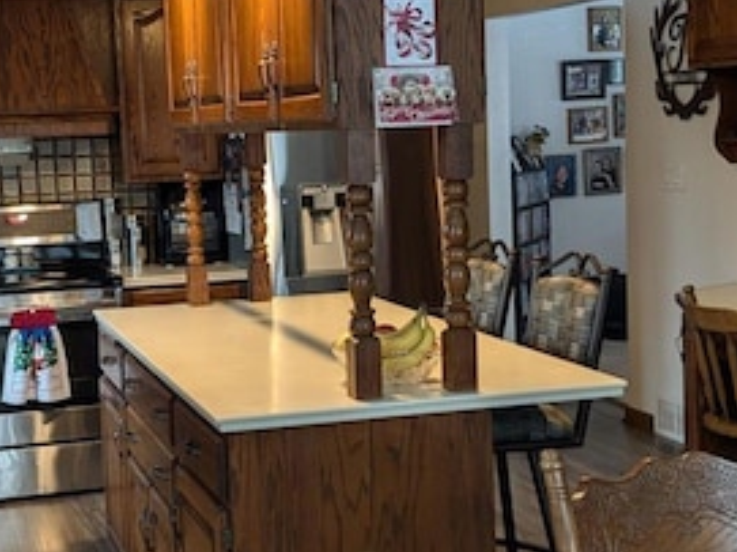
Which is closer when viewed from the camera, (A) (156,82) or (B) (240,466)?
(B) (240,466)

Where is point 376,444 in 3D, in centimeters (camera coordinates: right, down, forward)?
(2, 38, 320)

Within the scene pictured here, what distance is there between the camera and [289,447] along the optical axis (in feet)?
10.3

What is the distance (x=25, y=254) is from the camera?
6272 mm

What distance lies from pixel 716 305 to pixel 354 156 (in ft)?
8.60

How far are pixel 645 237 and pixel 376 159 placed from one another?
362 cm

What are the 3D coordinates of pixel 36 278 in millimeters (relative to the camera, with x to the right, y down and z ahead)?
(-1447, 12, 6080)

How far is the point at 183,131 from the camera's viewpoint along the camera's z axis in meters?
4.92

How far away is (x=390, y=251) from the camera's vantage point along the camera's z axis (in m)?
7.67

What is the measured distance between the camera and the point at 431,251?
7.87 metres

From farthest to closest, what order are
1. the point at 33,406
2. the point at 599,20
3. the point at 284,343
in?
1. the point at 599,20
2. the point at 33,406
3. the point at 284,343

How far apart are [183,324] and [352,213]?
1.44 metres

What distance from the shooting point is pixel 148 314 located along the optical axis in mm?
4798

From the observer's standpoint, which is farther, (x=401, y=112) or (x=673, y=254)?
(x=673, y=254)

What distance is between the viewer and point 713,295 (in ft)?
18.7

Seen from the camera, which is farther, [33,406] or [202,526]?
[33,406]

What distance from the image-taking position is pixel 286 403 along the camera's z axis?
319 cm

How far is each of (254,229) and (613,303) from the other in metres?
4.49

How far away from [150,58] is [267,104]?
2.70 meters

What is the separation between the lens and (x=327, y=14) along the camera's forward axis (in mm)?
3137

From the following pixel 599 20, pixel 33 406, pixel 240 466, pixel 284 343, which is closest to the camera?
pixel 240 466

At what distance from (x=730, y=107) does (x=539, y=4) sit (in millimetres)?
1759

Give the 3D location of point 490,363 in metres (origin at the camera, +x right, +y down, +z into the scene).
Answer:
(0.31, 0.22, 3.67)
